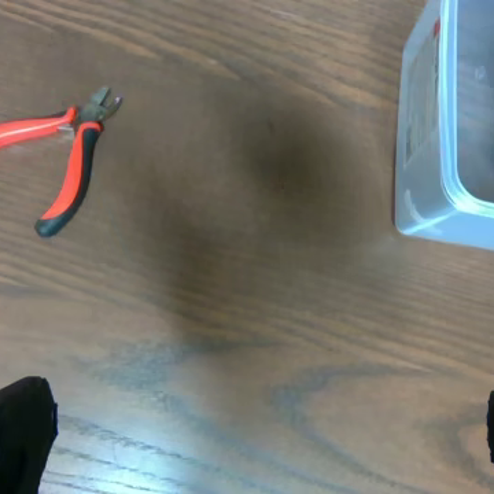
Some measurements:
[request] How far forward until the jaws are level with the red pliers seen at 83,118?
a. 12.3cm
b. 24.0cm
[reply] b
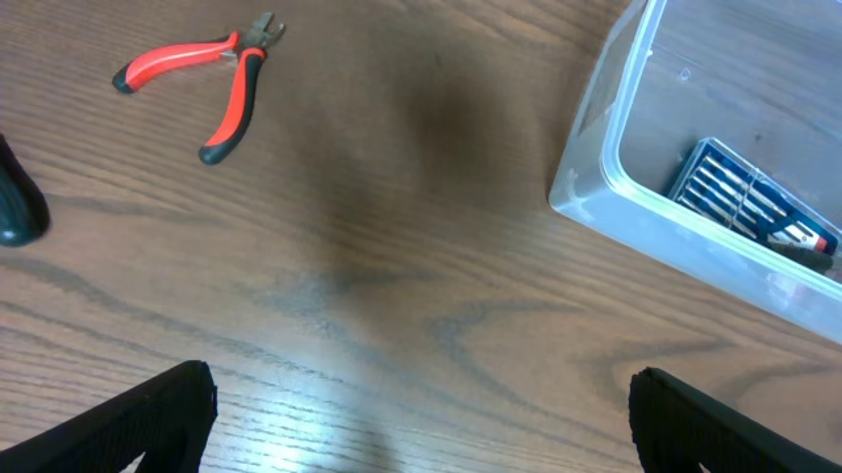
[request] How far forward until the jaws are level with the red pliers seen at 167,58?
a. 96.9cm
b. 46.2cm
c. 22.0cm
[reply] c
